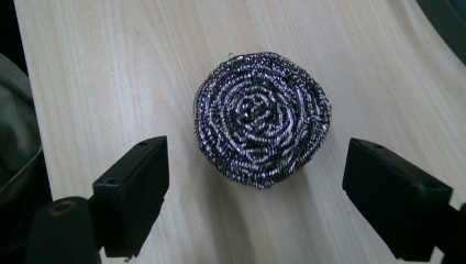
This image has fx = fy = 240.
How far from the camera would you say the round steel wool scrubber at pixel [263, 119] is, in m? That's 0.094 m.
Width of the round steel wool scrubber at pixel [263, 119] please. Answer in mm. Roughly 53 mm.
